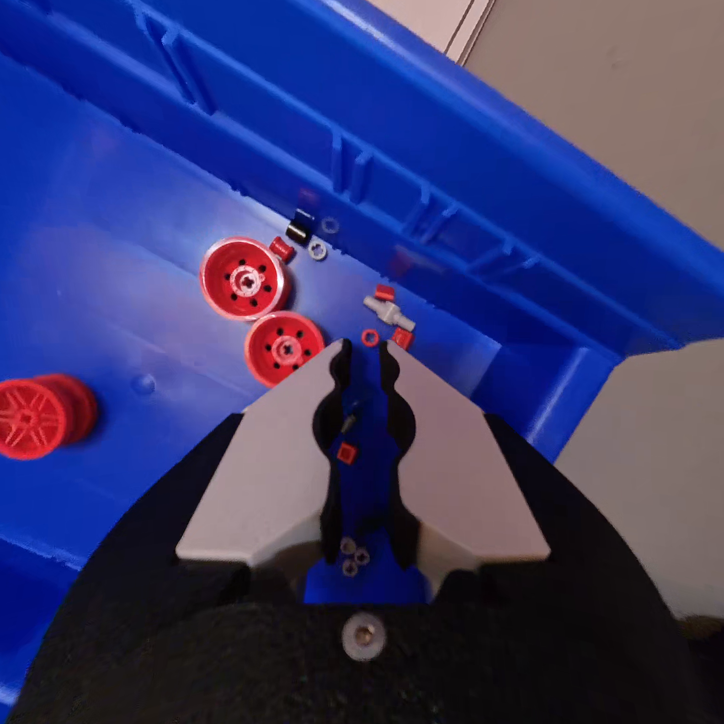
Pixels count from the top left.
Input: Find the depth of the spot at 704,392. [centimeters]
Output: 17.7 cm
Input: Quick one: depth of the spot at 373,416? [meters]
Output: 0.168 m
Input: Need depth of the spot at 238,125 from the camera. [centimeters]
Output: 10.9 cm
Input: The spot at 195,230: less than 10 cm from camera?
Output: no
